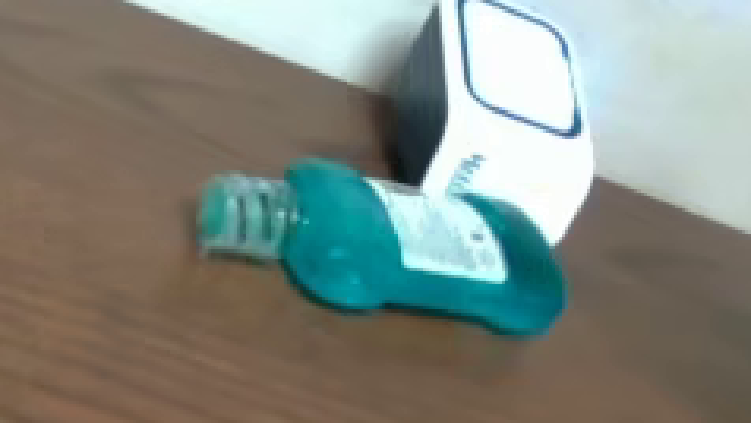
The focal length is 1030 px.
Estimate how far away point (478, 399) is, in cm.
43.1
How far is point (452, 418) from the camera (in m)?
0.414
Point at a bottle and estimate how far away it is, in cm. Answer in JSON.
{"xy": [383, 247], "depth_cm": 42.2}
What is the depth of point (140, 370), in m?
0.359
